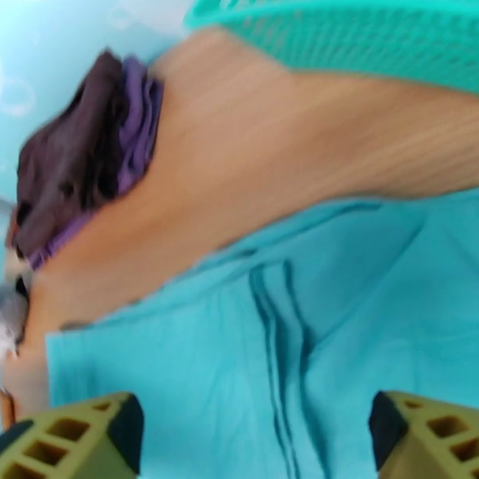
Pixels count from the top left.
**How far must I translate sideways so my jaws align with the trousers seen at column 375, row 316?
A. 6 cm left B. 6 cm right**
B. 6 cm right

**Measured only along the gripper's pointing direction, how far away from the fingertips is the trousers seen at column 375, row 316?
A. 8 cm B. 4 cm**
A. 8 cm

